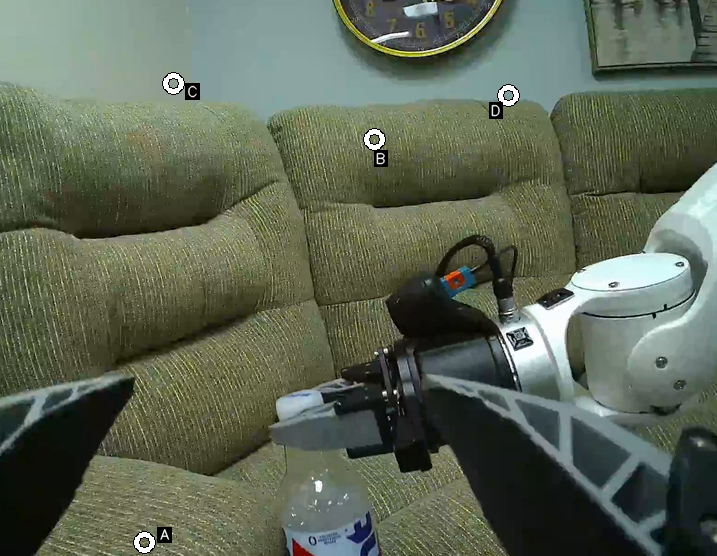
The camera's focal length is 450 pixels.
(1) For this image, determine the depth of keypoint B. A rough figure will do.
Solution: 1027 mm
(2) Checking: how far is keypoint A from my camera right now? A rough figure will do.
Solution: 295 mm
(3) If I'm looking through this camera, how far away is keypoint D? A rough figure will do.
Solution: 1439 mm
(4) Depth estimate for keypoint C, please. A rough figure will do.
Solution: 1522 mm
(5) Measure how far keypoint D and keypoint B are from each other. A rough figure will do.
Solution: 662 mm
